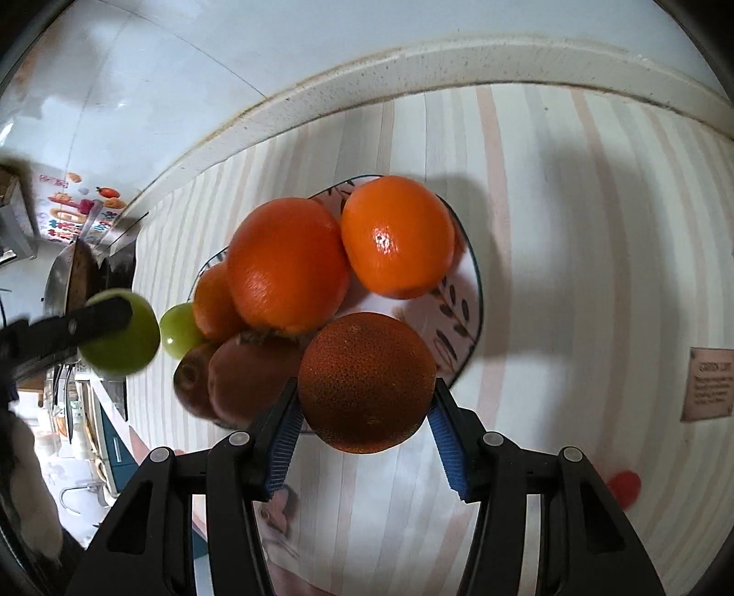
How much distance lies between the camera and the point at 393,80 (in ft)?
0.598

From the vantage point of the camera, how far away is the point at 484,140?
0.534 feet

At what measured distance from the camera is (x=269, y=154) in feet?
0.870

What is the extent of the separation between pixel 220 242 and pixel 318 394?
262 millimetres

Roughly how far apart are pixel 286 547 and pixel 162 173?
1.794 ft

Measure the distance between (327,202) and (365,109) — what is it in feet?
0.383

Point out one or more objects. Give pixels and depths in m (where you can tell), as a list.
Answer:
- white wall ledge [413,69]: 0.167 m
- pan [64,280]
- dark orange [367,383]: 0.091 m

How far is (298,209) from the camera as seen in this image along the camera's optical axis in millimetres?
140

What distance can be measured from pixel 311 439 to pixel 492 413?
5.24 inches

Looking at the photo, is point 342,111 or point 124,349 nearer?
point 124,349

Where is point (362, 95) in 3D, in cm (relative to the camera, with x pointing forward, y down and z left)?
(20.5, -19.8, 0.3)

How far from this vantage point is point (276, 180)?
25.2cm

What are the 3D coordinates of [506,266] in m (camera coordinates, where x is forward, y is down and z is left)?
(0.152, -0.027, -0.083)

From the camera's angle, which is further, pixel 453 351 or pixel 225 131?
pixel 225 131

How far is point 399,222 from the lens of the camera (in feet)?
0.380

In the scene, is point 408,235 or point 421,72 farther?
point 421,72

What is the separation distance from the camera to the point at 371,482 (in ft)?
0.571

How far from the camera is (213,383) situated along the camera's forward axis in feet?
0.489
